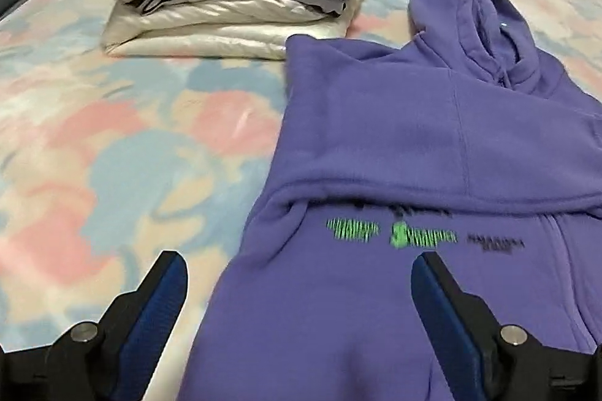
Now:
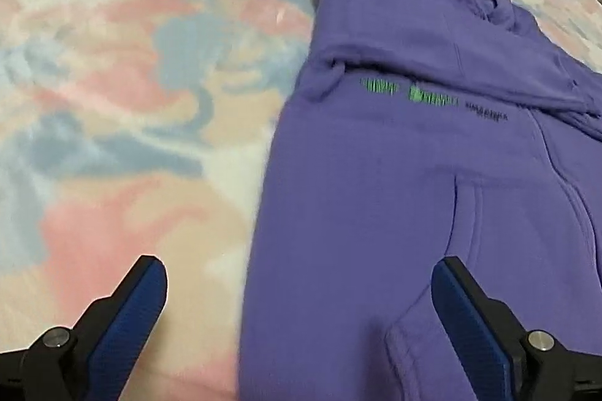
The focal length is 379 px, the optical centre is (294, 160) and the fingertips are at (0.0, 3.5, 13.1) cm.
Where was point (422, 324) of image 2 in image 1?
out of view
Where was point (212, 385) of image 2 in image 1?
out of view
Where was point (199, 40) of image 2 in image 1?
[139, 172]
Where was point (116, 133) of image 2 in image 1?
[39, 317]
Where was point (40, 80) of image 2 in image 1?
out of view
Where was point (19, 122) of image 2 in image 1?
out of view
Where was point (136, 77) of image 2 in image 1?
[66, 233]
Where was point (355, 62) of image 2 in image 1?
[321, 198]
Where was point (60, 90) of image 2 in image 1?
out of view
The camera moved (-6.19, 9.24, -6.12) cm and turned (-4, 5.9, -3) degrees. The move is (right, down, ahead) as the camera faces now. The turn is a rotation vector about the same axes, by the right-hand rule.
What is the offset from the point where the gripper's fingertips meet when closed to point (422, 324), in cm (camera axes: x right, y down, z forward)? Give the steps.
Match in image 1: out of view, so can't triangulate
Depth by eye ≈ 15.6 cm
Right of the camera ≈ 6.0 cm
Down from the camera ≈ 7.6 cm
From the fingertips = (right, down, depth) − fingertips = (6.0, 7.6, 15.6) − (0.0, 3.5, 13.1) = (6.0, 4.1, 2.5) cm
Between the fingers? no
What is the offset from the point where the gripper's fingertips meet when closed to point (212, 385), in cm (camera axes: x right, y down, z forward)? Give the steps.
Match in image 1: out of view, so can't triangulate
Depth by eye ≈ 13.6 cm
Right of the camera ≈ -3.4 cm
Down from the camera ≈ 9.5 cm
From the fingertips = (right, down, depth) − fingertips = (-3.4, 9.5, 13.6) − (0.0, 3.5, 13.1) = (-3.4, 6.0, 0.5) cm
Between the fingers? no
